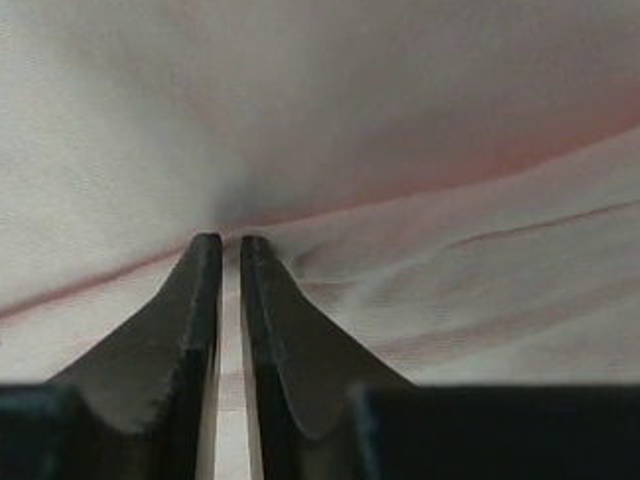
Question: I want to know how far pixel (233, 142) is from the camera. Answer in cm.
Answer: 14.2 centimeters

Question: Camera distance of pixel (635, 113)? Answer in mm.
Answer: 124 millimeters

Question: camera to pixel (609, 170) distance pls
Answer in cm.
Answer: 13.0 centimeters

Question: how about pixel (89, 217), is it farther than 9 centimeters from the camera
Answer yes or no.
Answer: yes

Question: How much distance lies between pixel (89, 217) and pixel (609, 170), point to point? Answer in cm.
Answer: 9.9 centimeters

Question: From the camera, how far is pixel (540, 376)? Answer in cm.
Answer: 15.1 centimeters

